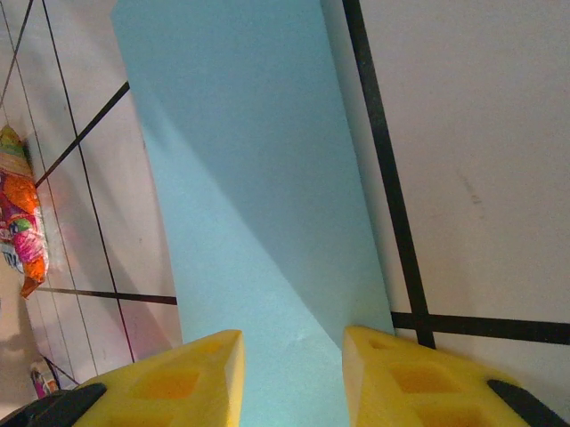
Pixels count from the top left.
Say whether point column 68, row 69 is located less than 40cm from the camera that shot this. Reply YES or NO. YES
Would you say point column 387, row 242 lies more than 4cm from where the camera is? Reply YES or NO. YES
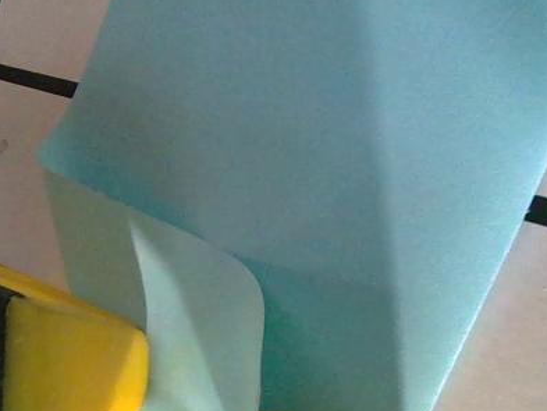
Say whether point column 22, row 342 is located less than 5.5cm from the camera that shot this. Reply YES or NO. NO
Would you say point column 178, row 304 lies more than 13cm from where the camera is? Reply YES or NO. NO
